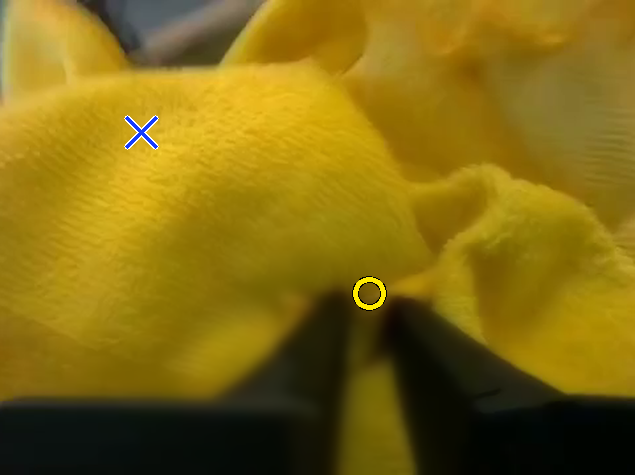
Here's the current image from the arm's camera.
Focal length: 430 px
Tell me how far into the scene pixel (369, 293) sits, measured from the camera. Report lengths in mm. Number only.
100

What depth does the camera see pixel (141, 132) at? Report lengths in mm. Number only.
106

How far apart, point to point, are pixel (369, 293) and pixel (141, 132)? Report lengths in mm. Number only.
68

